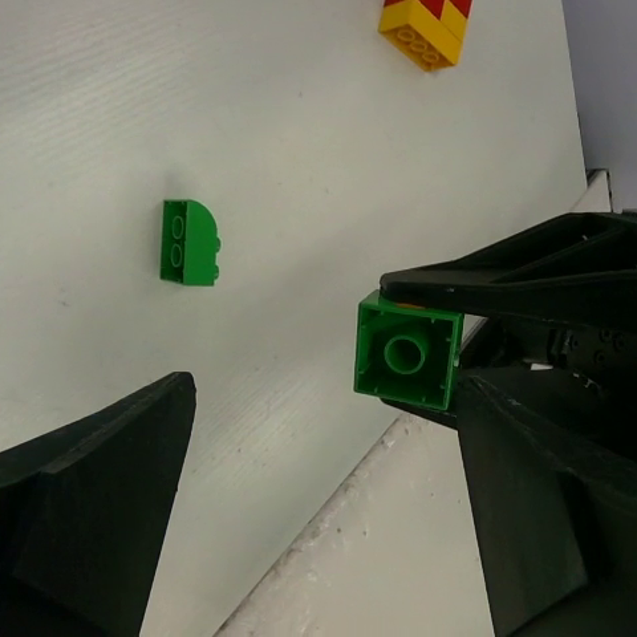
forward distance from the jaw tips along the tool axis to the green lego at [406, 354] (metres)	0.018
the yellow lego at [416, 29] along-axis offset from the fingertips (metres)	0.325
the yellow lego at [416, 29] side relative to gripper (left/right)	right
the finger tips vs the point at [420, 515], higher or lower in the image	higher
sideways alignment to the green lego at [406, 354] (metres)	0.027 to the right
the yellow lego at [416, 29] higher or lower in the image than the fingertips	higher
